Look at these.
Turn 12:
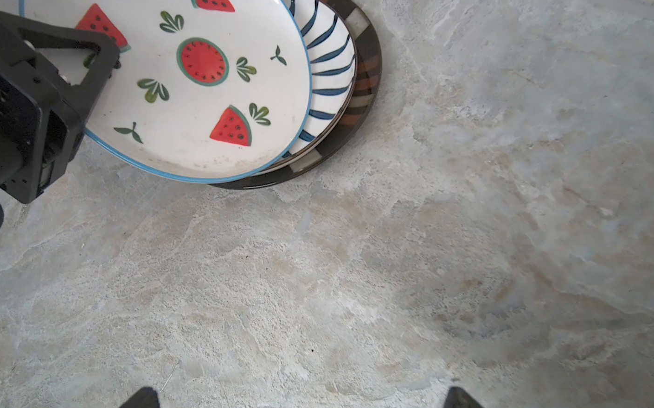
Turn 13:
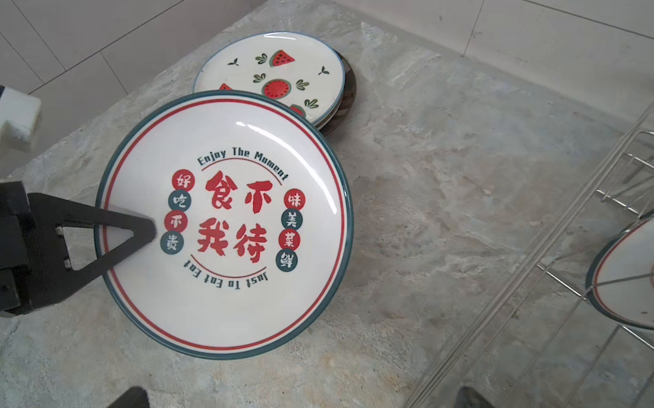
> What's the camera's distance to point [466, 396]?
3.5 inches.
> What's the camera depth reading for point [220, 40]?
22.1 inches.
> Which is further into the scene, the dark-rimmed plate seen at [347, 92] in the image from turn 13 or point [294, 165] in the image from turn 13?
The dark-rimmed plate seen at [347, 92] in the image from turn 13.
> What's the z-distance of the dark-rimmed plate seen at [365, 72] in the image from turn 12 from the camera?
11.5 inches.
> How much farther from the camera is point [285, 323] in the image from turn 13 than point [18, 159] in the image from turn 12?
3.2 inches.
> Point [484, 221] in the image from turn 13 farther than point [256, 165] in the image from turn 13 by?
3.6 inches.
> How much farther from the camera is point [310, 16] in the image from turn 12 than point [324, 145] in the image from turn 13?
2.3 inches.
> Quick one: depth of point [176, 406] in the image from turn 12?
8.7 inches.
